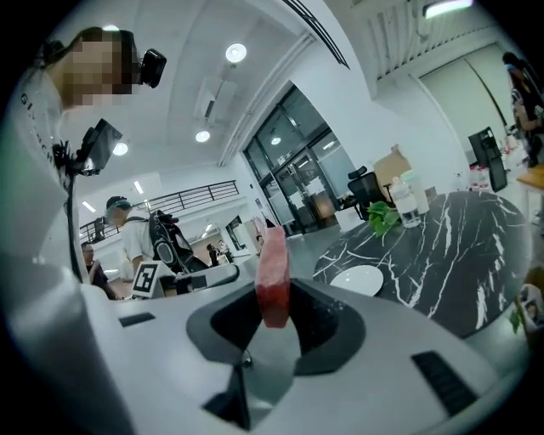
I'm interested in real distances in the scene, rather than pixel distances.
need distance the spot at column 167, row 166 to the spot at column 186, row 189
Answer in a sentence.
The distance is about 4.3 feet.
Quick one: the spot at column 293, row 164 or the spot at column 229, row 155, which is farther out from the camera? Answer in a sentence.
The spot at column 229, row 155, it's more distant.
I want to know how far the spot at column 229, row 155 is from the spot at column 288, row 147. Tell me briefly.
Around 9.4 feet.
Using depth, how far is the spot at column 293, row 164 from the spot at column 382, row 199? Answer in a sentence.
I get 9.8 feet.
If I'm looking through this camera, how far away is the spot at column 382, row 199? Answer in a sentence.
I'd estimate 5.8 feet.
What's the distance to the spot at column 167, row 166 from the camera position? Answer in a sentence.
It's roughly 13.2 feet from the lens.
